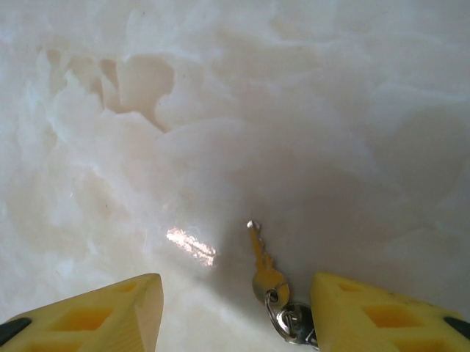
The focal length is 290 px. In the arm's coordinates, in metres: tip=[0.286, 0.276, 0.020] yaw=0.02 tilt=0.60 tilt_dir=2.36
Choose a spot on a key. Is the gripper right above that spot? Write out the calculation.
Key: pixel (268, 279)
Spot straight below the gripper: (248, 277)
Error right in the image ≈ 0.008 m
Error up in the image ≈ 0.001 m
Image right, in the arm's axes = (cos(yaw), sin(yaw)) = (cos(0.02), sin(0.02)) = (1.000, 0.020)
Image up, in the arm's axes = (-sin(yaw), cos(yaw)) = (-0.020, 1.000)
Move = error right × image right + error up × image up = 0.008 × (1.000, 0.020) + 0.001 × (-0.020, 1.000) = (0.008, 0.001) m
Goal = tip + move = (0.286, 0.276) + (0.008, 0.001) = (0.294, 0.277) m
Distance to move = √(0.008² + 0.001²) = 0.008 m
Lined up (within 0.02 m)? 0.008 < 0.02, so yes
